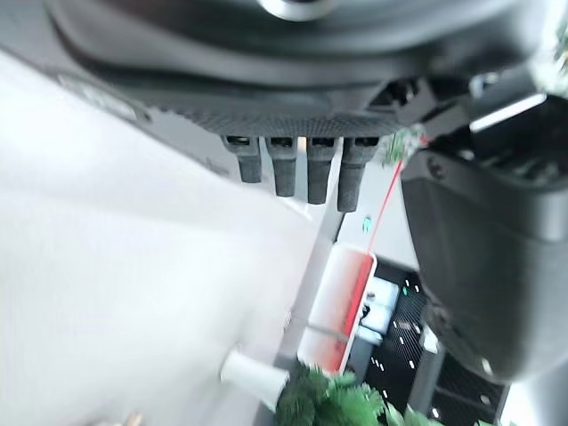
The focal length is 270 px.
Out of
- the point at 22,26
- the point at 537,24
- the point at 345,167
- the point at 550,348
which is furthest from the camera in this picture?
the point at 22,26

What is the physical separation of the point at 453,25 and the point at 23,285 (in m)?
0.944

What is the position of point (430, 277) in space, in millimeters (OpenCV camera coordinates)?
(49, 22, 87)

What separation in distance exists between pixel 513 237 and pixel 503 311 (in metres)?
0.020

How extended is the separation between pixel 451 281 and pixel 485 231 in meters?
0.024

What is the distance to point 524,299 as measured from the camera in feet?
0.197

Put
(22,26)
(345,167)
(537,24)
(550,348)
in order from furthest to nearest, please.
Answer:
(22,26), (345,167), (550,348), (537,24)

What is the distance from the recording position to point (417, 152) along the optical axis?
6.7 cm

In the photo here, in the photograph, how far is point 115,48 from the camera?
0.050 m

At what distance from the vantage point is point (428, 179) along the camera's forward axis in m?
0.066

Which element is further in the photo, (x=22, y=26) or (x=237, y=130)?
(x=22, y=26)

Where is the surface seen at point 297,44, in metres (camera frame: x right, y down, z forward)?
(0.002, -0.029, 0.047)

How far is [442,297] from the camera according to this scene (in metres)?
0.082

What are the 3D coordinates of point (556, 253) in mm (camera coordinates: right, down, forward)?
(55, 8, 51)

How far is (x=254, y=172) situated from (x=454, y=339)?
0.131 metres

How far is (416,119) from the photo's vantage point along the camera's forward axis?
2.38 inches

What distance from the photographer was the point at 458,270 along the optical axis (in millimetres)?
77

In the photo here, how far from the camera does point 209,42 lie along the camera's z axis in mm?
47

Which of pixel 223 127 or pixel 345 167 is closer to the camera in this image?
pixel 223 127

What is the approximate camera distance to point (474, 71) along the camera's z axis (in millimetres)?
47

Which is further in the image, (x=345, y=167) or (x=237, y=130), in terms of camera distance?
(x=345, y=167)

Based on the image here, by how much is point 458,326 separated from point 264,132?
0.085 metres

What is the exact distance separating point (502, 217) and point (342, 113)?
0.141 ft
